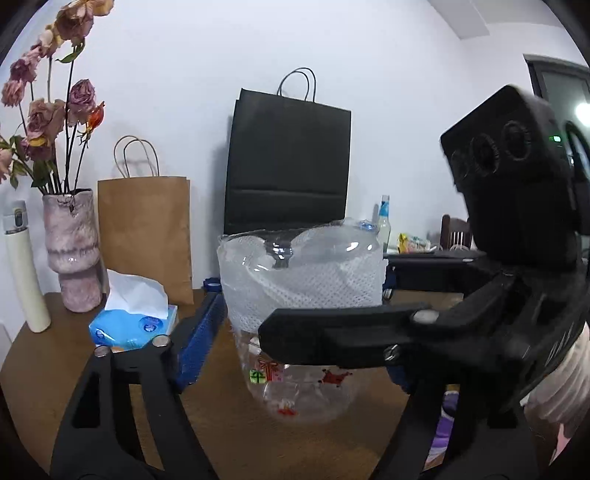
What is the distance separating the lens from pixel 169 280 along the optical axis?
406 mm

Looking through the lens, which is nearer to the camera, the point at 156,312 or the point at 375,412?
the point at 375,412

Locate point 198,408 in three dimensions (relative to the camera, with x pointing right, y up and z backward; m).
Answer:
(-0.116, -0.212, -0.200)

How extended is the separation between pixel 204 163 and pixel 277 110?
0.194 metres

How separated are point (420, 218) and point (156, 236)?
95.2 centimetres

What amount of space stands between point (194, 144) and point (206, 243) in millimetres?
227

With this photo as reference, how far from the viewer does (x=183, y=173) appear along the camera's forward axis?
43.7 cm

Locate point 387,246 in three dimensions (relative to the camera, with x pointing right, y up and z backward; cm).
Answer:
(32.5, -4.0, -73.6)

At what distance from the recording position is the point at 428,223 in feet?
3.015

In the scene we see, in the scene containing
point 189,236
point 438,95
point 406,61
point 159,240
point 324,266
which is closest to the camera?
point 324,266

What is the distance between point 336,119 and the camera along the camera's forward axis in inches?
16.96

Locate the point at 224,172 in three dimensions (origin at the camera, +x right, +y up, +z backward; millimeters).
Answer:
(-153, 139, -481)

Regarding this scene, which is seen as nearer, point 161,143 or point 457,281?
point 457,281

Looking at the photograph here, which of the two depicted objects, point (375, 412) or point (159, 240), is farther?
point (159, 240)

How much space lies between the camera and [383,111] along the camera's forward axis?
643 mm

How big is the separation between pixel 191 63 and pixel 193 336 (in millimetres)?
547

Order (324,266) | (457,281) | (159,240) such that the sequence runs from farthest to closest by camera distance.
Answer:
(159,240), (457,281), (324,266)

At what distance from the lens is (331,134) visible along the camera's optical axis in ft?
1.429

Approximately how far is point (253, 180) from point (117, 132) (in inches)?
12.86

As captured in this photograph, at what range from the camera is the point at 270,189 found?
0.418 metres

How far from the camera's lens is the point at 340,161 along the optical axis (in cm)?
45.6

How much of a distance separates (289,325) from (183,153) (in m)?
0.476

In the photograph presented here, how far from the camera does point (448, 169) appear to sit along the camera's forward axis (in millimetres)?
922
